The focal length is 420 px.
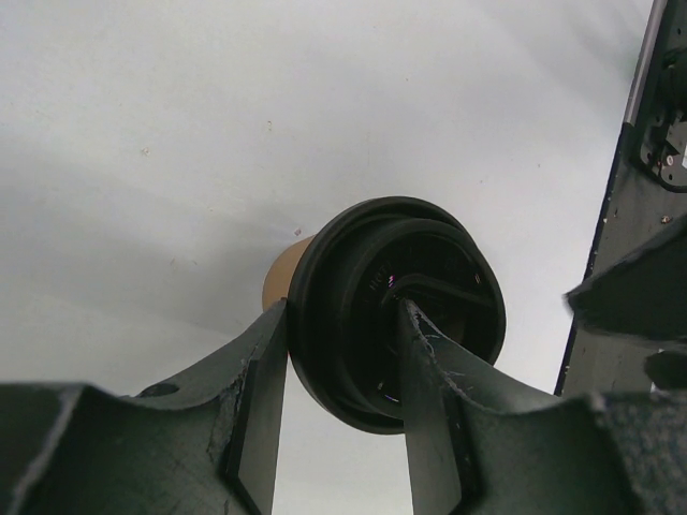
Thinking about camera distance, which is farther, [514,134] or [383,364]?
[514,134]

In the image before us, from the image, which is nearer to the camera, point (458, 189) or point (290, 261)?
point (290, 261)

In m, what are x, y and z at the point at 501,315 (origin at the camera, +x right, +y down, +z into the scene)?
(0.059, 0.021, 0.159)

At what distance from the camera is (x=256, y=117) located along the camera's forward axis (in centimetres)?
22.5

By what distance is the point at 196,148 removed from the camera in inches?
8.30

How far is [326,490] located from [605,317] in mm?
204

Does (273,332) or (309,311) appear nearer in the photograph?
(273,332)

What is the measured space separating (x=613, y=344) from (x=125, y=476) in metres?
0.421

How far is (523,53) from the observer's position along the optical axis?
322 mm

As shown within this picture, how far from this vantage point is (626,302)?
3.72 inches

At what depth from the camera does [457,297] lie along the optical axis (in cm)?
15.4

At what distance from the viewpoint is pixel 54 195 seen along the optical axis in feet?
0.601

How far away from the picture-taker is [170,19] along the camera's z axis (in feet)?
0.672

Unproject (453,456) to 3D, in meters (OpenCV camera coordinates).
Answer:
(0.017, 0.032, 0.068)

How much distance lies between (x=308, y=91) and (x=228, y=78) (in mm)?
45

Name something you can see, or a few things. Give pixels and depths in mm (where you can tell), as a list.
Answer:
- tan cup [284, 285]
- round black lid [354, 259]: 135 mm

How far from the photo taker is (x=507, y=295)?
31.3cm

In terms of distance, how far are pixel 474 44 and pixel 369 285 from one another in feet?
0.802
